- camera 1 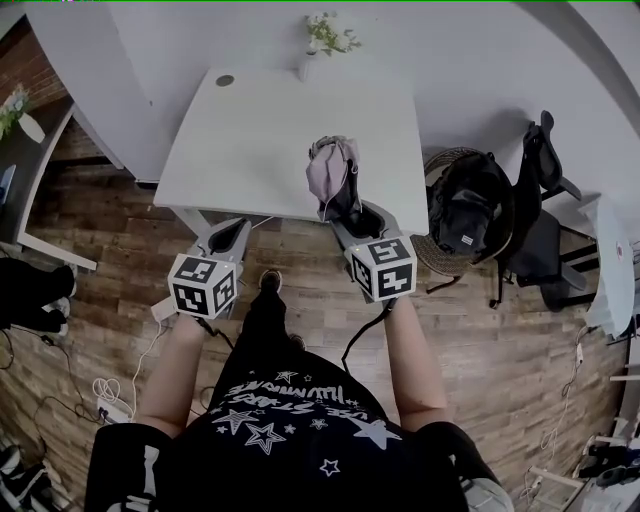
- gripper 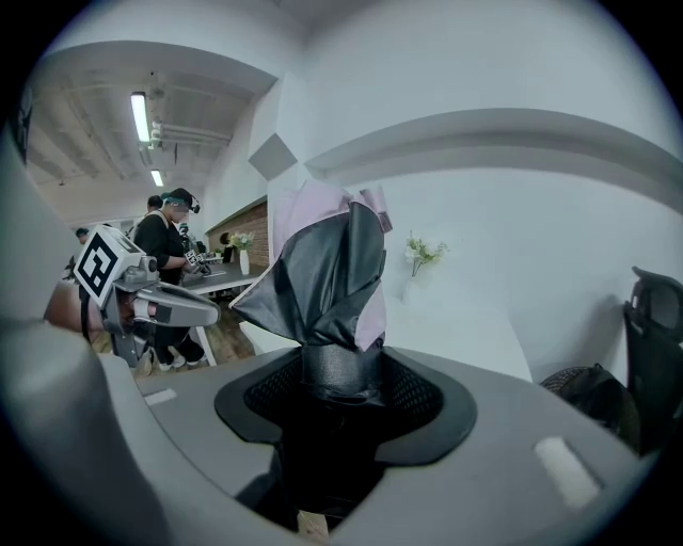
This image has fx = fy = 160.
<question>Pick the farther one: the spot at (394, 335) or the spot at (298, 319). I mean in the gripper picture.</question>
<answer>The spot at (394, 335).</answer>
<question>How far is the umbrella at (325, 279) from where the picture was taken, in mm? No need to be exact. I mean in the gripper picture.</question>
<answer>Approx. 85 mm.</answer>
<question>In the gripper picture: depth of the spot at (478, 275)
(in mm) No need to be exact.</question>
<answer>Approx. 513 mm.</answer>
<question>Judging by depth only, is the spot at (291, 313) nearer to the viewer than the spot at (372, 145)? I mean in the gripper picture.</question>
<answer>Yes.</answer>
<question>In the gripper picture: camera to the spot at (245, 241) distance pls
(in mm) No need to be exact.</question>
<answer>Approx. 1172 mm.</answer>
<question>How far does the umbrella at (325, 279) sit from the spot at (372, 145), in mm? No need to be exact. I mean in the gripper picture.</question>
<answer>Approx. 816 mm.</answer>
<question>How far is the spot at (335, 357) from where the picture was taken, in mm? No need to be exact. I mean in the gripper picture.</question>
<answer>Approx. 79 mm.</answer>
